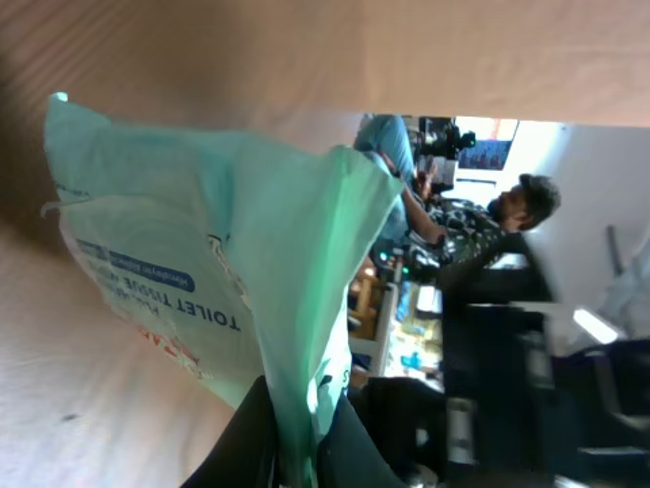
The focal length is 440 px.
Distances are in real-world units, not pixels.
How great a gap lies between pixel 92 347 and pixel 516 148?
3.073 m

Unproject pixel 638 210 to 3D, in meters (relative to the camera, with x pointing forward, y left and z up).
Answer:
(3.151, -2.119, 0.225)

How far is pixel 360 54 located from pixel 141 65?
549mm

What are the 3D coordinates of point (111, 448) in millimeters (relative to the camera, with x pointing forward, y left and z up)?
(201, 102, -98)

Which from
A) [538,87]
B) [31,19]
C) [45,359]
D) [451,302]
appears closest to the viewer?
[31,19]

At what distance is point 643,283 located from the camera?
3.258 metres

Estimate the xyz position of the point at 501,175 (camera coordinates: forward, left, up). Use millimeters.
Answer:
(2982, -1150, 448)

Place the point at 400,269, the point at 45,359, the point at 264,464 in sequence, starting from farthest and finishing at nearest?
the point at 400,269, the point at 45,359, the point at 264,464

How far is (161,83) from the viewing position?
20.4 cm

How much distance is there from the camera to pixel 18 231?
0.452 feet

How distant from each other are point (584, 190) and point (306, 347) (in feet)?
11.715

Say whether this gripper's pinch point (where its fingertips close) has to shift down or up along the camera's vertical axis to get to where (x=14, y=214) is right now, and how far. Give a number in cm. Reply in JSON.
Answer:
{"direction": "up", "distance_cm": 4.3}

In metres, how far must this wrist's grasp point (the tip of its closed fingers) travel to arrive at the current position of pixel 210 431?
0.248

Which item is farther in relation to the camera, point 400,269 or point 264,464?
point 400,269

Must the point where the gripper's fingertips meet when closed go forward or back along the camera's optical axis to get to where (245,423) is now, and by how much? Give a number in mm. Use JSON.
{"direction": "back", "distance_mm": 25}

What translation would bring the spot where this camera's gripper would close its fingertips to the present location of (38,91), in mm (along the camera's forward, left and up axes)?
(44, 87, 85)

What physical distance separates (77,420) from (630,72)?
0.786 meters

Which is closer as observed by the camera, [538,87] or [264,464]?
[264,464]

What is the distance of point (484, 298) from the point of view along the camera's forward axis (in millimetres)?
272

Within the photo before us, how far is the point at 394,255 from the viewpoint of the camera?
189.9 cm

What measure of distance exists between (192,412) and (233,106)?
7.90 inches

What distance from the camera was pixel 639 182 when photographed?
3.027 meters

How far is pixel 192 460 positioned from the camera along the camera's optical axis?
0.943ft

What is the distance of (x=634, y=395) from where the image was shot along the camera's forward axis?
22.9 centimetres

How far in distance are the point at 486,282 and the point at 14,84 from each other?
0.808ft

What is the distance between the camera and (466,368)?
25.9 centimetres

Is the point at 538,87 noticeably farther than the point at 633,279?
No
